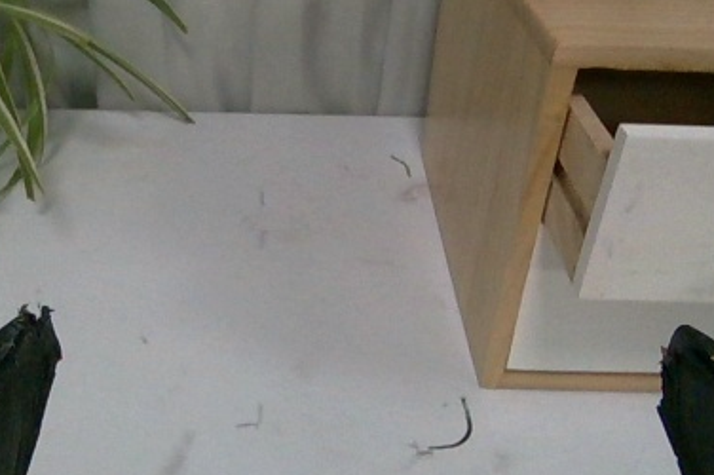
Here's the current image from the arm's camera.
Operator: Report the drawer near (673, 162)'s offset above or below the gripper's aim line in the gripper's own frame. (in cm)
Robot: down: 7.2 cm
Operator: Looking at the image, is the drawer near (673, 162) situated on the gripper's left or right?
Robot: right
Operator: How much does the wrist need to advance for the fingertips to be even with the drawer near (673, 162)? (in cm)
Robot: 16.5 cm
